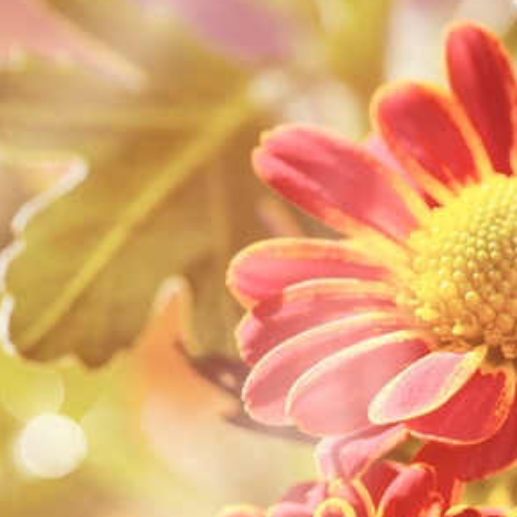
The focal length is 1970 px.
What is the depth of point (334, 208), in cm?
16.8
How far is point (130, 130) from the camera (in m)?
0.22
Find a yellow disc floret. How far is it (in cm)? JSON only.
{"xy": [514, 267], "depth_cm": 16.0}
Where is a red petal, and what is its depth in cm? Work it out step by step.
Location: (338, 182)
Endpoints: (262, 144), (416, 222)
Apparent span = √((416 − 262)² + (222 − 144)²) = 173 px
Real span ≈ 1.5 cm
Depth = focal length × real span ÷ apparent span = 1970 × 1.5 ÷ 173 = 17.1 cm
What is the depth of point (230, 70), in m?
0.24
